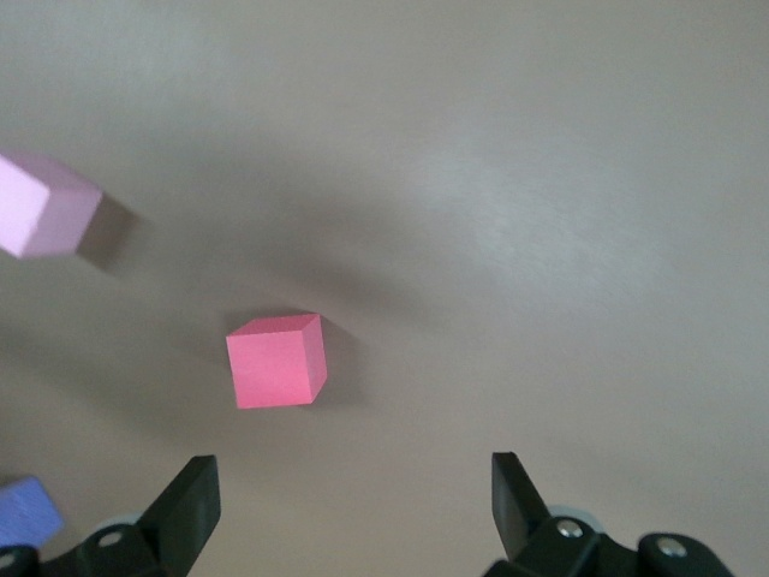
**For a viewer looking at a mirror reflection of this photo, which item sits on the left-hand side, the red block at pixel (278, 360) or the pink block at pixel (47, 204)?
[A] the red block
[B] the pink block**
A

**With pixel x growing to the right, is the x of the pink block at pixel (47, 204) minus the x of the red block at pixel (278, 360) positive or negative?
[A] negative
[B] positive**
A

